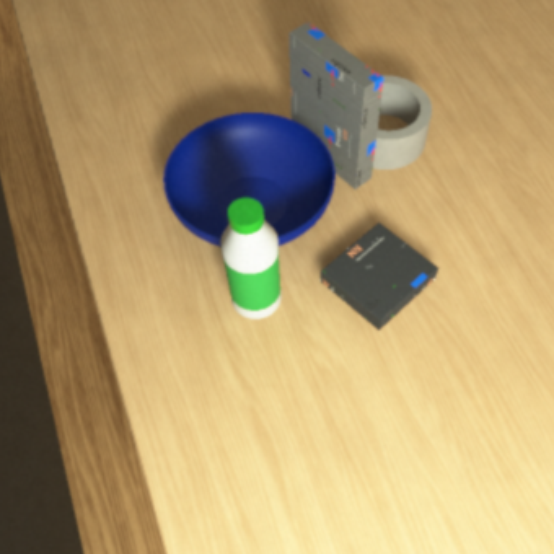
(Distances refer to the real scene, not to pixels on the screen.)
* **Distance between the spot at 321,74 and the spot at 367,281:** 21.3 cm
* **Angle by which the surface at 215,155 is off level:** 35°
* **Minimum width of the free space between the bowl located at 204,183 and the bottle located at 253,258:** 0.6 cm
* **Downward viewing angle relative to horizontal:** 57°
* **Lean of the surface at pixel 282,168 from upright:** 65°
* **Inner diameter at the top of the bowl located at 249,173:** 17.6 cm
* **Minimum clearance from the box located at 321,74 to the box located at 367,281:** 6.5 cm
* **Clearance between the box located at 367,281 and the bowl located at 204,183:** 4.0 cm
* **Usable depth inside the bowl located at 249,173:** 4.7 cm
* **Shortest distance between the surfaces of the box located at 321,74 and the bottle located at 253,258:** 15.2 cm
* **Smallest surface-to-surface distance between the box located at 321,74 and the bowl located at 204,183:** 0.9 cm
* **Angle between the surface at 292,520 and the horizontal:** 0°
